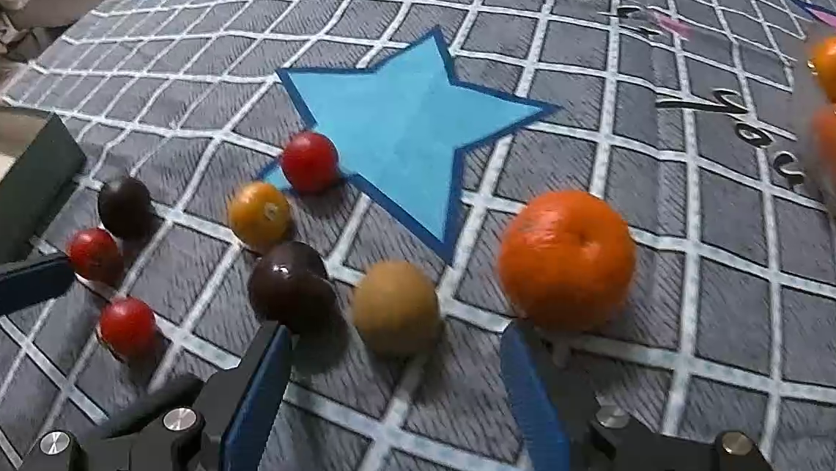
**What's the tan round fruit at pixel (395,300)'s width?**
2.4 cm

